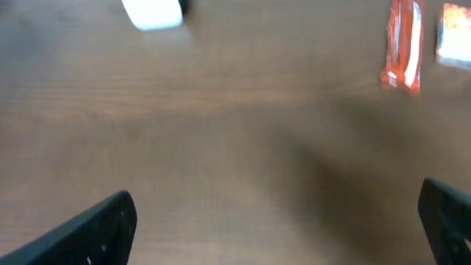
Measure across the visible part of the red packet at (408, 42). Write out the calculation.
Physical size ~ 4.1 cm
Opposite edges: (388, 41), (422, 44)
Size in pixels = sqrt((422 - 388)**2 + (44 - 41)**2) = 34 px
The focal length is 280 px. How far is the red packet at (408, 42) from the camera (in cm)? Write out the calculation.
Distance from the camera = focal length * physical size / size in pixels = 280 * 4.1 / 34 = 33.8 cm
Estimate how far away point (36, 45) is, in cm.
48.6
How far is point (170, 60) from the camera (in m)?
0.425
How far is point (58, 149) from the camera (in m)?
0.358
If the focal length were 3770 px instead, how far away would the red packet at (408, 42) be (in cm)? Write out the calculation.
Distance from the camera = focal length * physical size / size in pixels = 3770 * 4.1 / 34 = 454.6 cm
